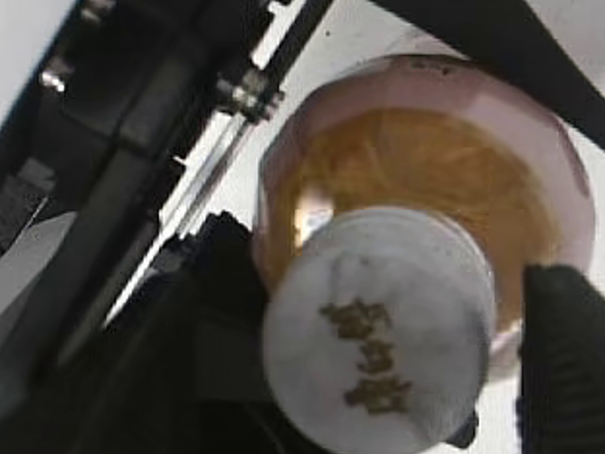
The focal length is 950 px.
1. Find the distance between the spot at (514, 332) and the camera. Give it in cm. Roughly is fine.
16 cm, roughly.
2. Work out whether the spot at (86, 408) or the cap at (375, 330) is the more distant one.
The cap at (375, 330) is deeper.
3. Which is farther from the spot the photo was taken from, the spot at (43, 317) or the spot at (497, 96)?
I'd go with the spot at (43, 317).
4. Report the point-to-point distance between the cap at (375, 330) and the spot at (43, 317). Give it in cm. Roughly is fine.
Just about 10 cm.
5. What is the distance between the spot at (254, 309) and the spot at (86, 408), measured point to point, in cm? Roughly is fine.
Just about 10 cm.
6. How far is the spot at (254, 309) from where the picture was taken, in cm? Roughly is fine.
I'd say 19 cm.
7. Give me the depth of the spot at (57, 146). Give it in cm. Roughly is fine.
Its depth is about 17 cm.
